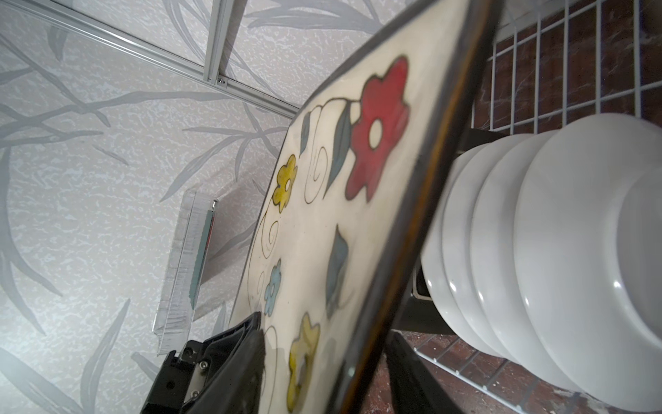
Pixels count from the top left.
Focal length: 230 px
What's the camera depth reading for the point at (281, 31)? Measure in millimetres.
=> 476 mm
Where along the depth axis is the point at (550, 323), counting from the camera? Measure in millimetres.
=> 151 mm
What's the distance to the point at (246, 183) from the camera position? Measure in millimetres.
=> 719 mm
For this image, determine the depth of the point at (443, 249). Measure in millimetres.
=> 201 mm
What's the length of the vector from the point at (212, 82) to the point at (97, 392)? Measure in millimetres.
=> 771 mm
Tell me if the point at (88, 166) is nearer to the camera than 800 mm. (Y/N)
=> Y
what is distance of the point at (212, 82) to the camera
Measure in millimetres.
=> 628 mm
